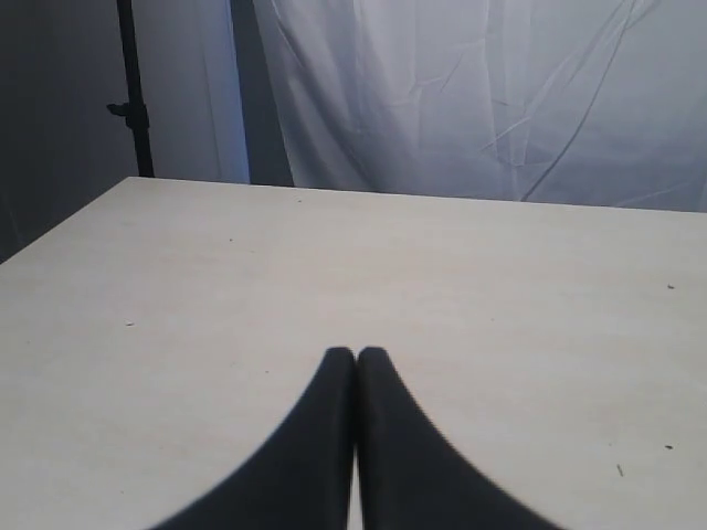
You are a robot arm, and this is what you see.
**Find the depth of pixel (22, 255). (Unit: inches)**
The depth is 19.9 in.

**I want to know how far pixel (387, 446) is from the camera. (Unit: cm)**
Estimated at 7.8 cm.

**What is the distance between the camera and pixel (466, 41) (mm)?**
Somewhere near 678 mm.

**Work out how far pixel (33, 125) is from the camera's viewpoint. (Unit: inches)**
Close to 36.1 in.

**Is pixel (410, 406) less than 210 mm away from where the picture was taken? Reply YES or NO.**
YES.

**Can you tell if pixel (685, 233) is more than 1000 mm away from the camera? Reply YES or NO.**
NO.

